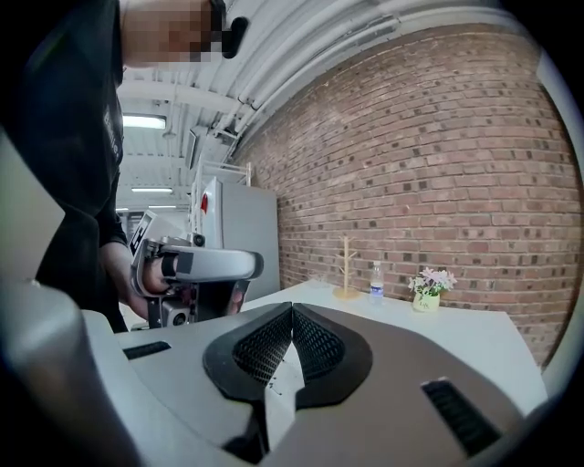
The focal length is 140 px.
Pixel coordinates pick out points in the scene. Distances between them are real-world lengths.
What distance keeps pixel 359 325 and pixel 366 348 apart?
22 mm

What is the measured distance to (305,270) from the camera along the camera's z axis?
1.091 metres

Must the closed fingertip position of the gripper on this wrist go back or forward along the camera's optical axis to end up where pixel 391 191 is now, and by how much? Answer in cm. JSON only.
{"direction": "forward", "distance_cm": 50.6}

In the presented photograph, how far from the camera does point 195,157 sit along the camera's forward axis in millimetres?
1989

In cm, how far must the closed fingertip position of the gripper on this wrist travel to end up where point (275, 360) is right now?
4.8

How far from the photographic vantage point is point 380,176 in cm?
64.6

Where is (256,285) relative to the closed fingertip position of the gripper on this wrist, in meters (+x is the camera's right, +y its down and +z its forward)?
(-0.281, 0.358, 0.946)

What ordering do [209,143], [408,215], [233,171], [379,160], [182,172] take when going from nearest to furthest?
[408,215], [379,160], [233,171], [209,143], [182,172]

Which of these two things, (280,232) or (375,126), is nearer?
(375,126)

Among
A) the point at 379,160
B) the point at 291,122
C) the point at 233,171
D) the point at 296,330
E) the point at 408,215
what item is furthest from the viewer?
the point at 233,171

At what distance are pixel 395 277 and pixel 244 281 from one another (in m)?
0.799

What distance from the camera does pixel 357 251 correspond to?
0.778 meters

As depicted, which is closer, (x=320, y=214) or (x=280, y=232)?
(x=320, y=214)

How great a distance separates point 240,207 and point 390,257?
1.006 m

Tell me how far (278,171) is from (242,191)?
483mm

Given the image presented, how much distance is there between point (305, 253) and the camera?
108.2 centimetres

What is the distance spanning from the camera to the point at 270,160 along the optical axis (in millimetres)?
1358

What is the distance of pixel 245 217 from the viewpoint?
3.233ft

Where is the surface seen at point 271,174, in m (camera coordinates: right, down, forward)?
(-0.220, -0.619, 1.358)

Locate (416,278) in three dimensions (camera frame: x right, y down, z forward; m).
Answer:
(0.559, 0.202, 0.482)

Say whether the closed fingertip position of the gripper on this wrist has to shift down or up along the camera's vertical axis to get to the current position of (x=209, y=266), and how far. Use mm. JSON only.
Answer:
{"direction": "up", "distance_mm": 27}

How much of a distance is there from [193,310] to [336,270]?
34.67 inches

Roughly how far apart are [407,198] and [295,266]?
94.4cm

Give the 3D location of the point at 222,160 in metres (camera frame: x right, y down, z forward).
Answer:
(-1.262, -1.328, 2.140)

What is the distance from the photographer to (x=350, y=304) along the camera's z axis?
62.9 centimetres

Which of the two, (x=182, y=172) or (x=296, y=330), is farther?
(x=182, y=172)

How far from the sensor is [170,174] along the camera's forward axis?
2582mm
